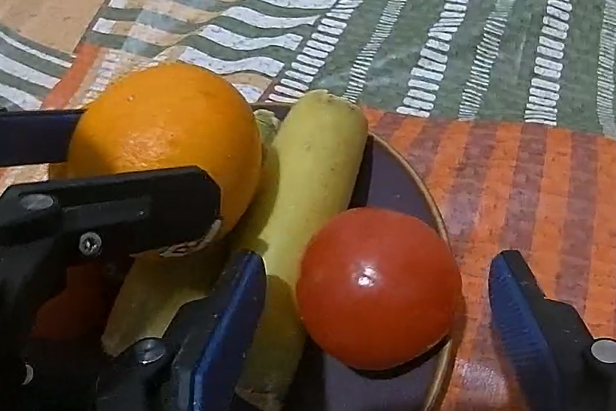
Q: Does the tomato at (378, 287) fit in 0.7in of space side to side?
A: no
